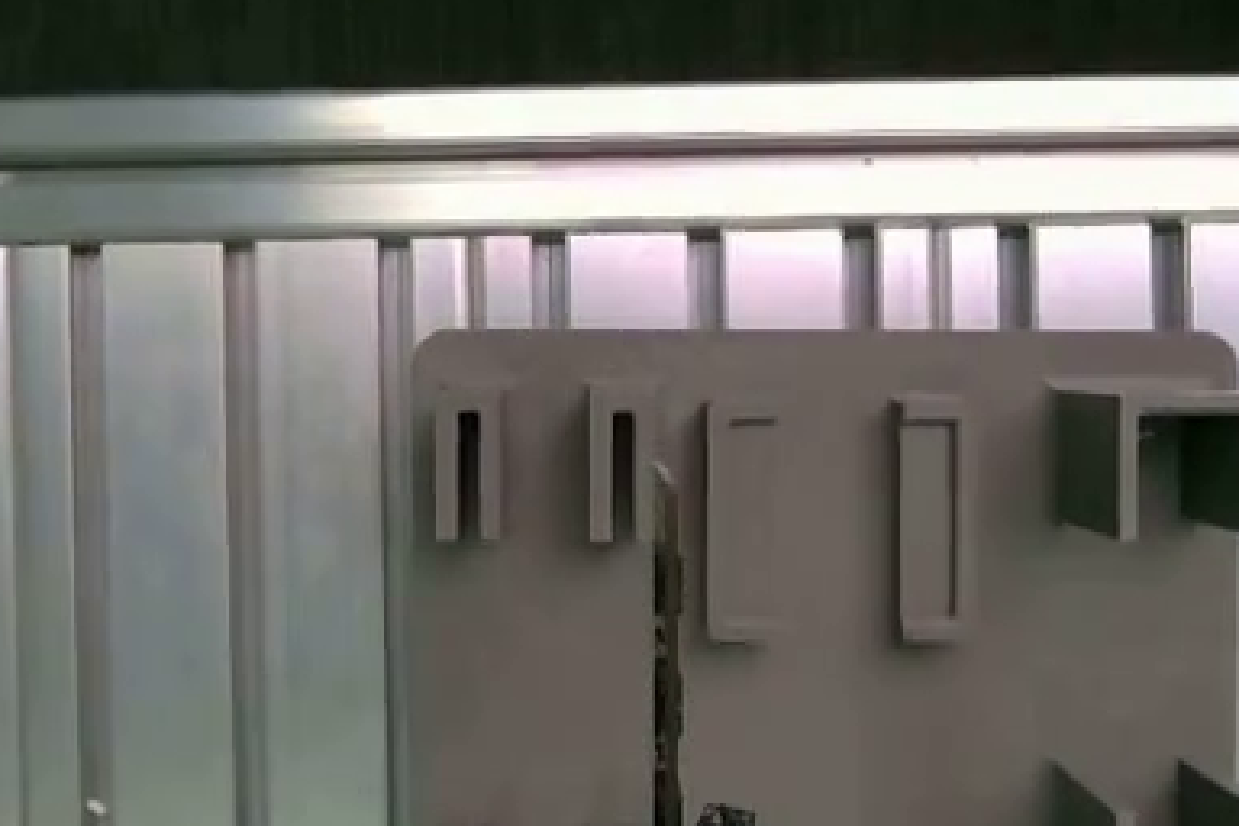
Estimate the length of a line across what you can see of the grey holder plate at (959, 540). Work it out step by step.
True span ≈ 20.8 cm
Edge pixels: (407, 688), (1233, 693)
Span in pixels = √((1233 − 407)² + (693 − 688)²) = 826 px
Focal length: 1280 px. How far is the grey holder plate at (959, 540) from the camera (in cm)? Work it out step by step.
Depth = focal length × true span ÷ span in pixels = 1280 × 20.8 ÷ 826 = 32.2 cm
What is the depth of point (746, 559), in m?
0.310
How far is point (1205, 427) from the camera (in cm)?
30.6
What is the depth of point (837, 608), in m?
0.319
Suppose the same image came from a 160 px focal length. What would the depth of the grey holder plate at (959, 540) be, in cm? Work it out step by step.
Depth = focal length × true span ÷ span in pixels = 160 × 20.8 ÷ 826 = 4.0 cm
